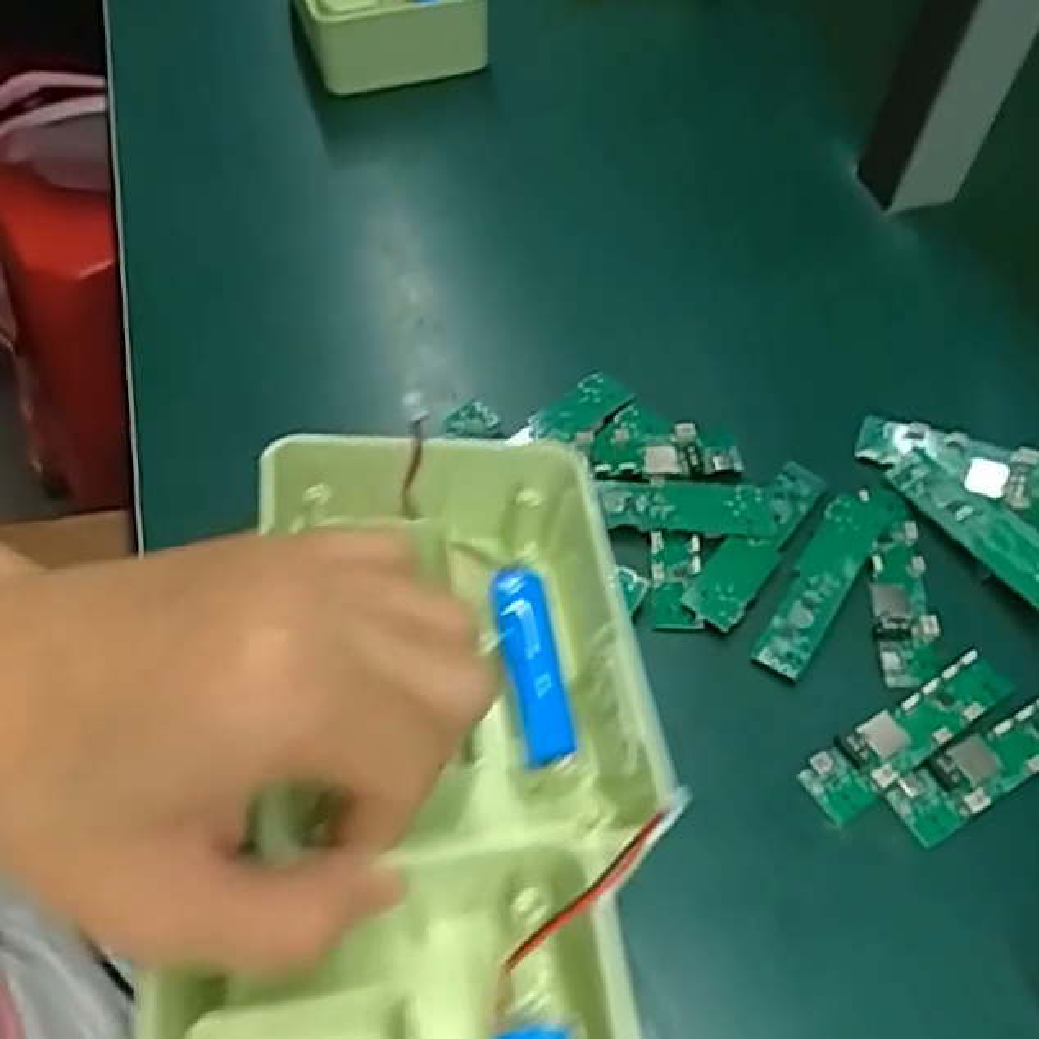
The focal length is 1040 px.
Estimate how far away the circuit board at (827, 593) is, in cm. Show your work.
Edges: (881, 487), (766, 669)
Physical size ≈ 8.9 cm
Size in pixels = √((881 - 766)² + (669 - 487)²) = 215 px
Depth = focal length × physical size / size in pixels = 1040 × 8.9 / 215 = 43.1 cm
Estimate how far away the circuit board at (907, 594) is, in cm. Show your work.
Edges: (889, 527), (919, 686)
Physical size ≈ 6.6 cm
Size in pixels = √((919 - 889)² + (686 - 527)²) = 162 px
Depth = focal length × physical size / size in pixels = 1040 × 6.6 / 162 = 42.4 cm
